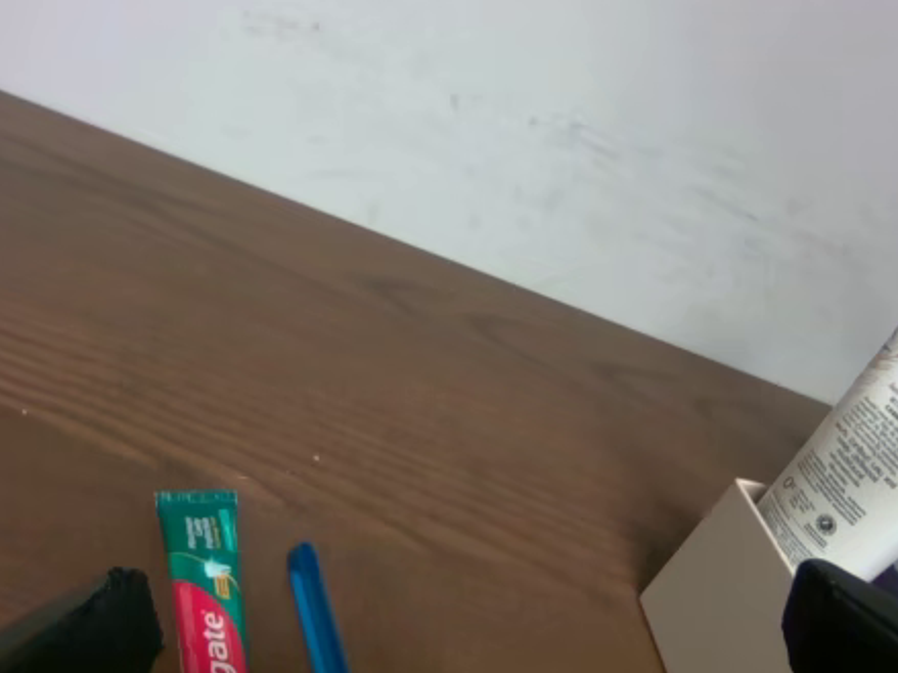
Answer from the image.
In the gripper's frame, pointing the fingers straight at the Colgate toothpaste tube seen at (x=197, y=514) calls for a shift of 0.110 metres to the left and 0.110 metres down.
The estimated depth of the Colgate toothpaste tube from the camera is 0.283 metres.
